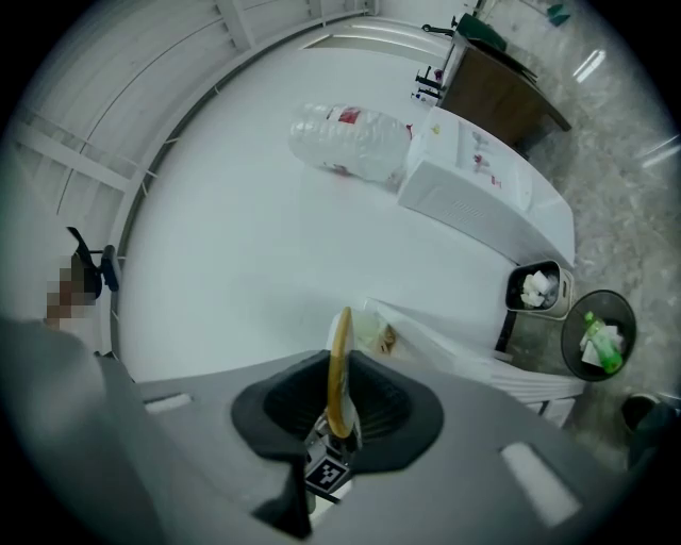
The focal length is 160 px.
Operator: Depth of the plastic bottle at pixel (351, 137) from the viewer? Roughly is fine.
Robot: Roughly 414 millimetres from the viewpoint.
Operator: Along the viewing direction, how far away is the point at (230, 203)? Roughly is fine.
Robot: Its depth is about 630 millimetres.
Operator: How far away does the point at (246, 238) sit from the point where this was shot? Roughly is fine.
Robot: I'd say 614 millimetres.
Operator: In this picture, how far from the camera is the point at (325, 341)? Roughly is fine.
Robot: About 573 millimetres.
